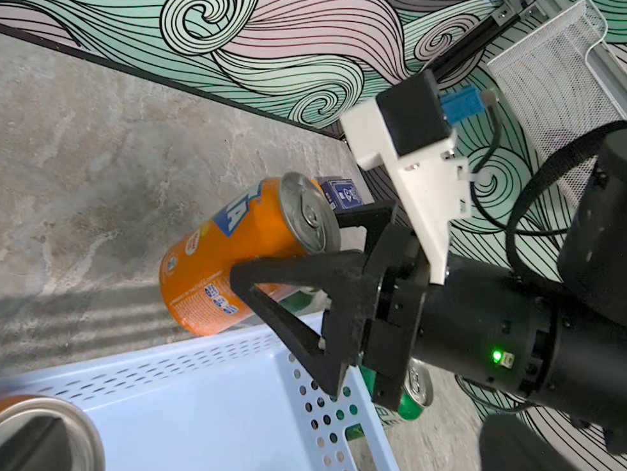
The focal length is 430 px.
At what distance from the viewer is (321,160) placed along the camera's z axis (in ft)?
2.481

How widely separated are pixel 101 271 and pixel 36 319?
0.207ft

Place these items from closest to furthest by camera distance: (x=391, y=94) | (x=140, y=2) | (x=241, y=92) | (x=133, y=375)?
(x=391, y=94) → (x=133, y=375) → (x=140, y=2) → (x=241, y=92)

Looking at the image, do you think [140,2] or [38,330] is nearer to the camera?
[38,330]

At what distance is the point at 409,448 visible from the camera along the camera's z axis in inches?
22.42

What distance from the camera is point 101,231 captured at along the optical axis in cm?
36.0

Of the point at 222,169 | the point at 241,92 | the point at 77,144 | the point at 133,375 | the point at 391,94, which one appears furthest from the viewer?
the point at 241,92

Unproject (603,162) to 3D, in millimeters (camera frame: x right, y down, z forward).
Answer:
(120, -29, 190)

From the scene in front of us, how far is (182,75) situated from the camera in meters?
0.566

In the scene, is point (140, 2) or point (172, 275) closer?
point (172, 275)

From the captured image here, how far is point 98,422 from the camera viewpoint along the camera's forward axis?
0.292 metres

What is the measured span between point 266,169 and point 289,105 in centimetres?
18.9

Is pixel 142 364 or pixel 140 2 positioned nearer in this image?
pixel 142 364

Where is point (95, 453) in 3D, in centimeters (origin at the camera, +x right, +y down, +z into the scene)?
(-9.3, 8.6, 18.2)

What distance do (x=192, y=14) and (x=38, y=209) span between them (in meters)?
0.298

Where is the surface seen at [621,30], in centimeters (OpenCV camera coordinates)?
(47.3, -30.0, 68.9)

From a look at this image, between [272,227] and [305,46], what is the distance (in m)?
0.478

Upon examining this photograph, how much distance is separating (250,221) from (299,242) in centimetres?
3.0

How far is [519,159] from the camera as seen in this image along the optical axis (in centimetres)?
77.7

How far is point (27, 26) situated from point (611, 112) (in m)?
0.754

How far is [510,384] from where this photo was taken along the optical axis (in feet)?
0.741

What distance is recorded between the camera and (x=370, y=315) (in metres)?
0.209

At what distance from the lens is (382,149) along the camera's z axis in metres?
0.213
